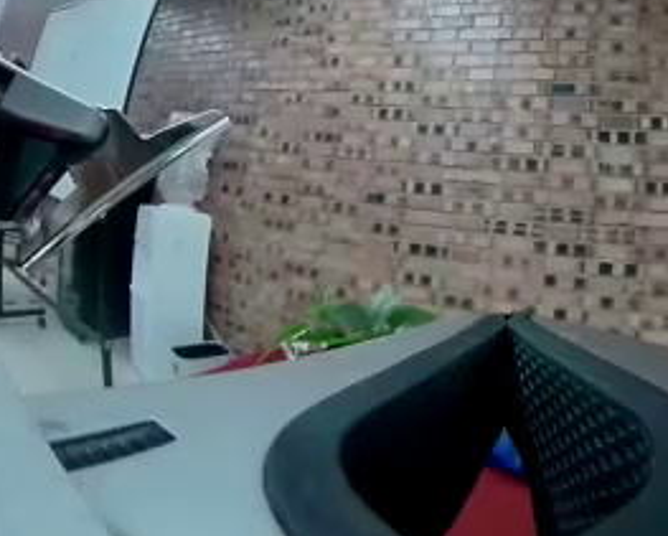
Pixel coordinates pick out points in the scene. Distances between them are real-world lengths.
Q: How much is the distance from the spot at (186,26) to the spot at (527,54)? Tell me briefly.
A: Estimated: 2.69 m.
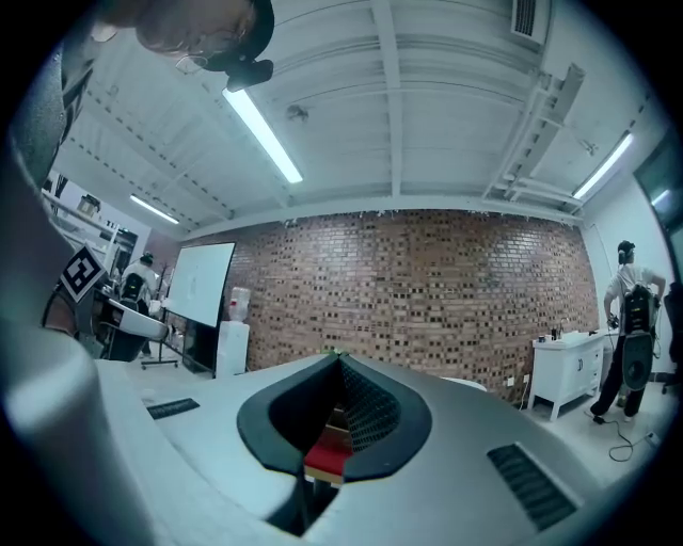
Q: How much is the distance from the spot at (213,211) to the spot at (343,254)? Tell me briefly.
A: Estimated: 3.38 m.
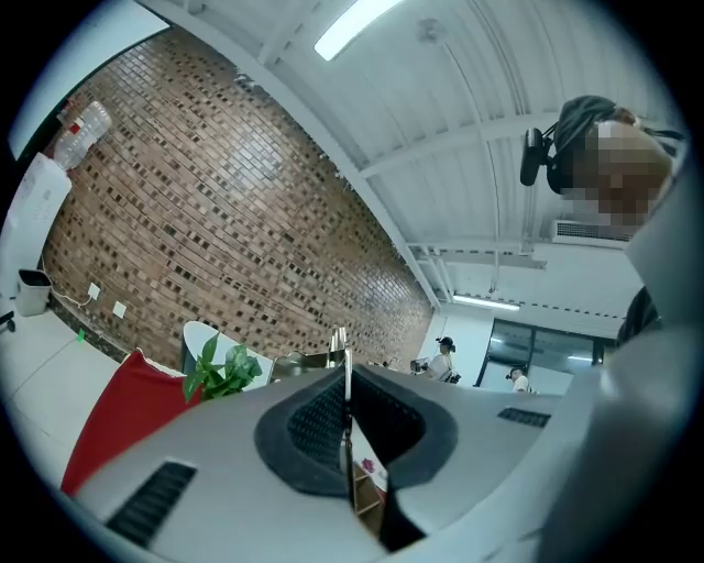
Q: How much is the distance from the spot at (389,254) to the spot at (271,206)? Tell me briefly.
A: Estimated: 1.98 m.
